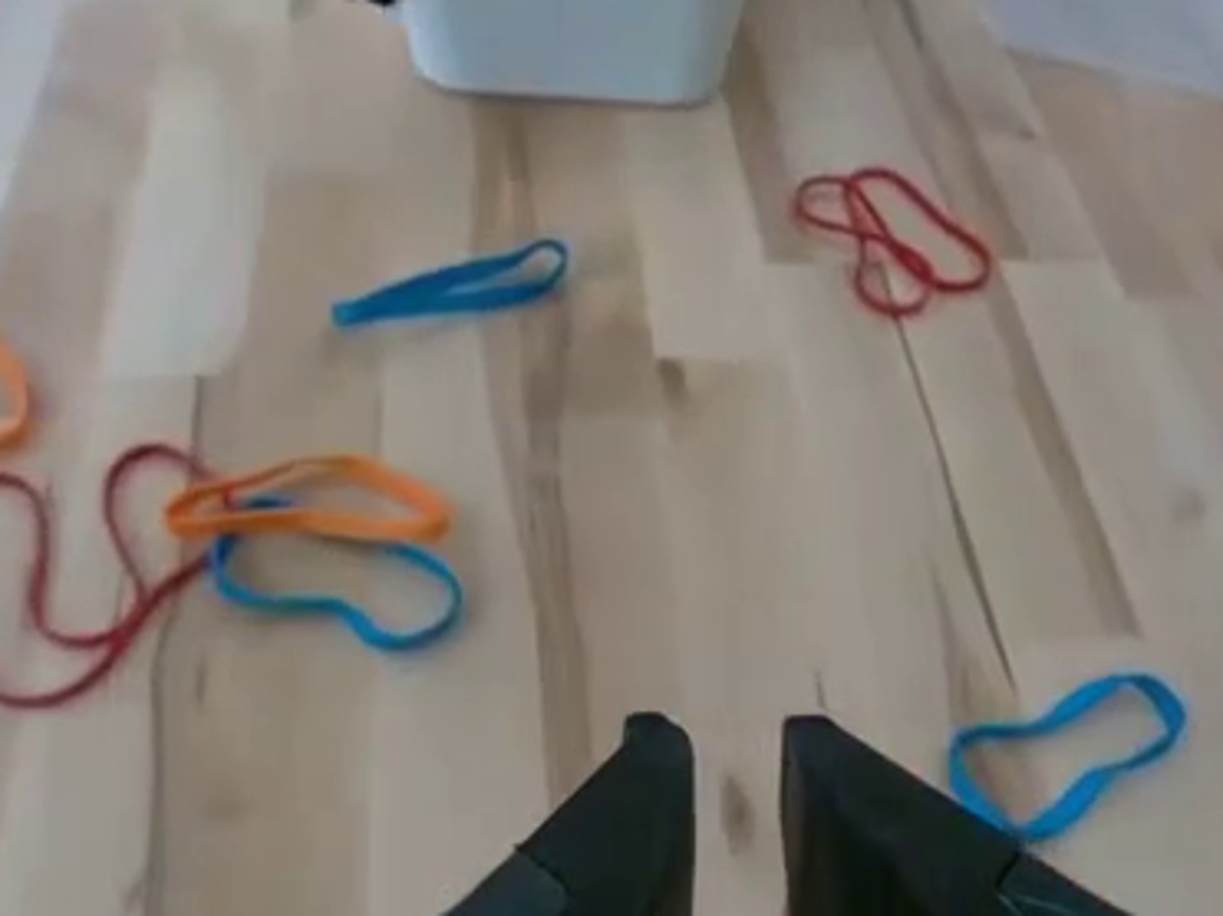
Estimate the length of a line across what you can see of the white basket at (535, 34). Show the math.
Physical size ~ 12.2 cm
Edges: (410, 37), (733, 37)
Apparent size = 733 - 410 = 323 px
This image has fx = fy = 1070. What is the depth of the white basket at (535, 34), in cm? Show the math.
Depth = focal length * physical size / apparent size = 1070 * 12.2 / 323 = 40.4 cm
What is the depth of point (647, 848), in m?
0.07
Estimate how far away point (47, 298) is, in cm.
34.5
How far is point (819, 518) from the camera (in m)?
0.32
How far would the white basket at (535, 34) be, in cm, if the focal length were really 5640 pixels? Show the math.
Depth = focal length * physical size / apparent size = 5640 * 12.2 / 323 = 213.0 cm
